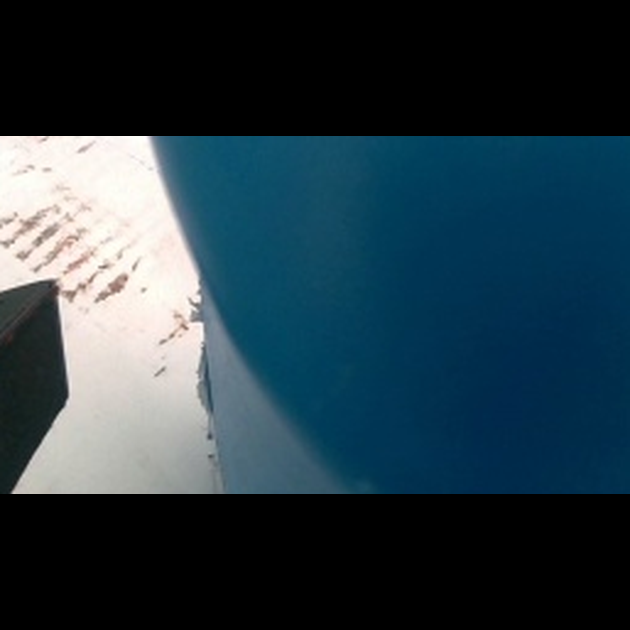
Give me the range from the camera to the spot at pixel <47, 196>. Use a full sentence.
The range from the camera to the spot at pixel <47, 196> is 0.234 meters.
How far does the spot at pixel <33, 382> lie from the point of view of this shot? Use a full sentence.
In camera coordinates, the spot at pixel <33, 382> has a depth of 0.087 meters.
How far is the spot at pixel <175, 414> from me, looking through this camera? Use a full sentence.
Along the camera's viewing axis, the spot at pixel <175, 414> is 0.180 meters out.
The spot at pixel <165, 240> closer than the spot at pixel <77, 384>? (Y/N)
N.
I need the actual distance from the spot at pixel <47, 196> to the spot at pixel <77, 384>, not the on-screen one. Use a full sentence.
The 3D distance between the spot at pixel <47, 196> and the spot at pixel <77, 384> comes to 0.104 meters.
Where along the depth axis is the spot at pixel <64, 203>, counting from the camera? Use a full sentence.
The depth of the spot at pixel <64, 203> is 0.233 meters.
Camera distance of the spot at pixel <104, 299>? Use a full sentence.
The range from the camera to the spot at pixel <104, 299> is 0.204 meters.
